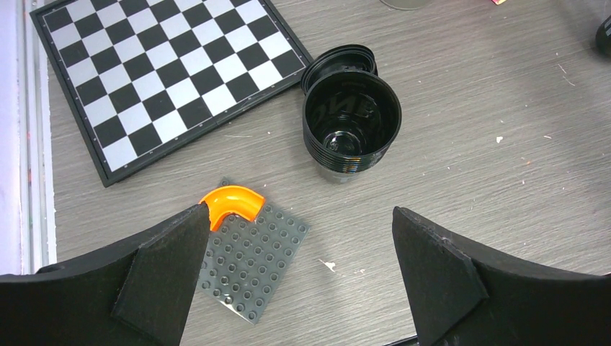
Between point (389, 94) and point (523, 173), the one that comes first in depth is point (389, 94).
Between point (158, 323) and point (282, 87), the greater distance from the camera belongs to point (282, 87).
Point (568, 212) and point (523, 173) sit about 69 millimeters from each other.
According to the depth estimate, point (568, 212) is 384 millimeters from the camera.
